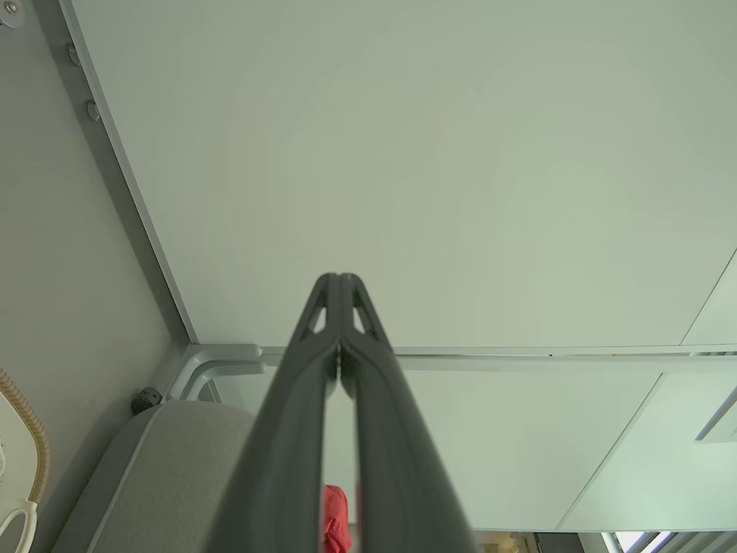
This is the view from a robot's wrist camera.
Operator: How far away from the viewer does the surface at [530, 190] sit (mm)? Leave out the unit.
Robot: 667
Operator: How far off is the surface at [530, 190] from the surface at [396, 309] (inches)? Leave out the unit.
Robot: 14.1
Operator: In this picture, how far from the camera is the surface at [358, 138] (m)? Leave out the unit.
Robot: 0.614
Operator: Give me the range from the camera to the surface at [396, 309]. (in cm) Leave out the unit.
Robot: 84.6
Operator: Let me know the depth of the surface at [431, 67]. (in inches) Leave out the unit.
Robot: 21.7
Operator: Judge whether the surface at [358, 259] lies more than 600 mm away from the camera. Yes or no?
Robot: Yes
